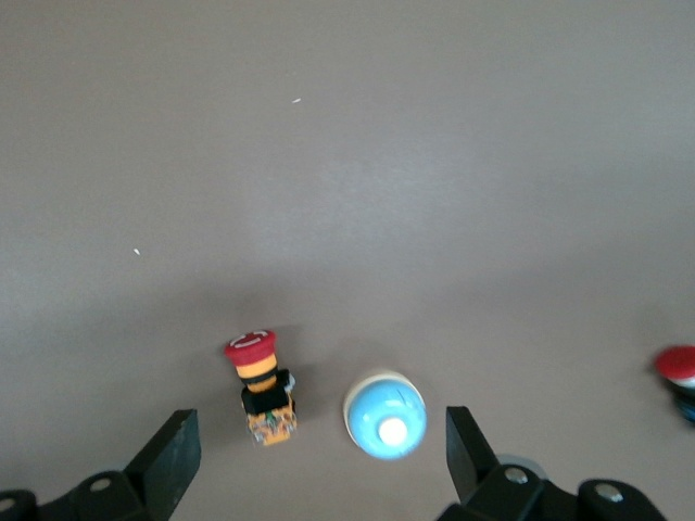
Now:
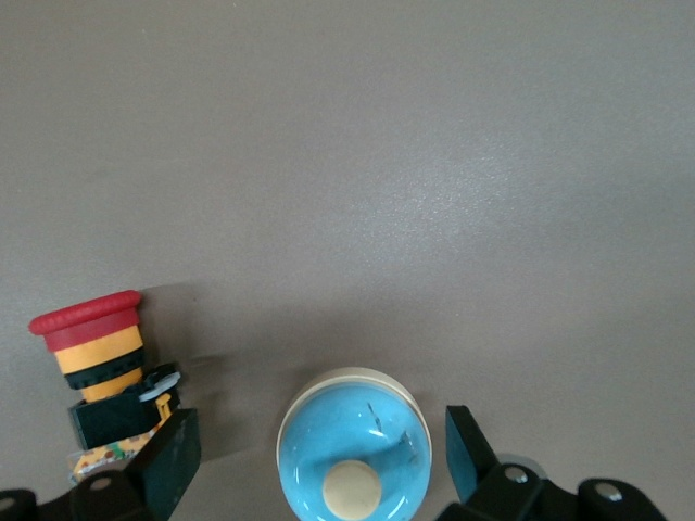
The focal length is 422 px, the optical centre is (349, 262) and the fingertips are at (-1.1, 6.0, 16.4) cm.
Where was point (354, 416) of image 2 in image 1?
[392, 397]
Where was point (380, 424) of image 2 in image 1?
[405, 401]
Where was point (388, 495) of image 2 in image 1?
[408, 433]
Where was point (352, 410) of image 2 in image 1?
[391, 394]
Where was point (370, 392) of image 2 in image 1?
[398, 385]
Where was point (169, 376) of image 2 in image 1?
[289, 376]
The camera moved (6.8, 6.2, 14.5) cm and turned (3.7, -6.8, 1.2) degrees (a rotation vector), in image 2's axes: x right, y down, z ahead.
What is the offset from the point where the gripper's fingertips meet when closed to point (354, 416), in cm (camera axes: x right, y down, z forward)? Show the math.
Same point in image 1: (392, 397)
Lens distortion: small
Corrected for the turn = (392, 397) rotated by (-3.7, 6.8, -1.2) degrees = (448, 429)
Parallax in x = 448 − 354 = 94 px
Pixels from centre = 448 − 349 = 99 px
Depth = (focal length × move right − pixels from centre × move ahead) ÷ parallax = (422 × 6.8 − 99 × 14.5) ÷ 94 = (2869.6 − 1435.5) ÷ 94 = 1434.1 ÷ 94 = 15.3 cm
Right of the camera = (x − centre x) × depth ÷ focal length = (354 − 349) × 15.3 ÷ 422 = 0.2 cm
Down from the camera = (y − centre y) × depth ÷ focal length = (416 − 262) × 15.3 ÷ 422 = 5.6 cm
From the fingertips = (right, down, depth) − fingertips = (0.2, 5.6, 15.3) − (-1.1, 6.0, 16.4) = (1.3, -0.4, -1.1) cm
Between the fingers? yes
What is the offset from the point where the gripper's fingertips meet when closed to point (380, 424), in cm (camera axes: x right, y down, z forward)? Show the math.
Same point in image 1: (405, 401)
Lens distortion: small
Corrected for the turn = (405, 401) rotated by (-3.7, 6.8, -1.2) degrees = (462, 434)
Parallax in x = 462 − 380 = 82 px
Pixels from centre = 462 − 349 = 113 px
Depth = (focal length × move right − pixels from centre × move ahead) ÷ parallax = (422 × 6.8 − 113 × 14.5) ÷ 82 = (2869.6 − 1638.5) ÷ 82 = 1231.1 ÷ 82 = 15.0 cm
Right of the camera = (x − centre x) × depth ÷ focal length = (380 − 349) × 15.0 ÷ 422 = 1.1 cm
Down from the camera = (y − centre y) × depth ÷ focal length = (424 − 262) × 15.0 ÷ 422 = 5.8 cm
From the fingertips = (right, down, depth) − fingertips = (1.1, 5.8, 15.0) − (-1.1, 6.0, 16.4) = (2.2, -0.2, -1.4) cm
Between the fingers? maybe
